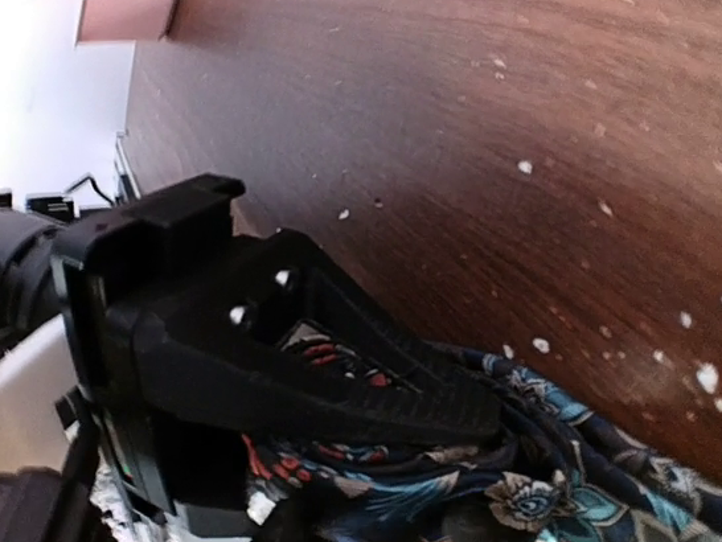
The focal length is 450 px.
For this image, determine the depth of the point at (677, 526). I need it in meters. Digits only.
0.066
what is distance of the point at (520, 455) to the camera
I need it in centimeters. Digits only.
9.4
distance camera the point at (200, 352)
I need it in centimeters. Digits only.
8.1
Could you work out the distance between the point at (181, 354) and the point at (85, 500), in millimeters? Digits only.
38
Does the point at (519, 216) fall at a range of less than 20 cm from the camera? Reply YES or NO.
YES
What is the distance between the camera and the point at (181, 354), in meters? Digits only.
0.081
